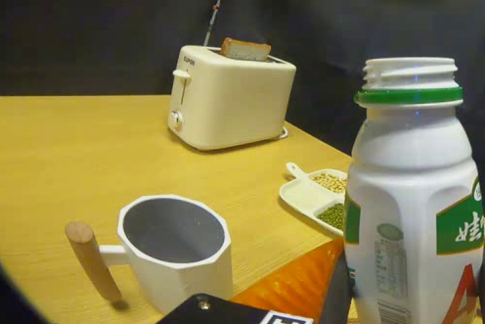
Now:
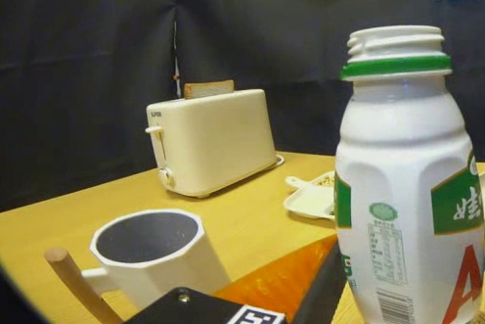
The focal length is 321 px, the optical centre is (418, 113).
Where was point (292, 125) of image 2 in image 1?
[307, 99]
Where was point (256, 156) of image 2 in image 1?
[265, 125]
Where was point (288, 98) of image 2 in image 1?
[313, 72]
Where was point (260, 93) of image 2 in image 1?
[292, 69]
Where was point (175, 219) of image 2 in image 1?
[202, 216]
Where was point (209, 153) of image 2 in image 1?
[225, 113]
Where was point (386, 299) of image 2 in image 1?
moved
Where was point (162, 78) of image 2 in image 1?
[203, 4]
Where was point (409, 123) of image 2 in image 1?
moved
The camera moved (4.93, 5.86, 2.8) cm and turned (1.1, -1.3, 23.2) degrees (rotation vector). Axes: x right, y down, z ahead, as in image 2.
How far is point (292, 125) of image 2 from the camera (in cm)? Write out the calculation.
Match in image 1: (307, 99)
Lens distortion: too large to triangulate
Estimated depth ≈ 74.3 cm
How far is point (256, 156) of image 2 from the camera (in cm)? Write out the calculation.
Match in image 1: (265, 125)
Lens distortion: too large to triangulate
Estimated depth ≈ 50.8 cm
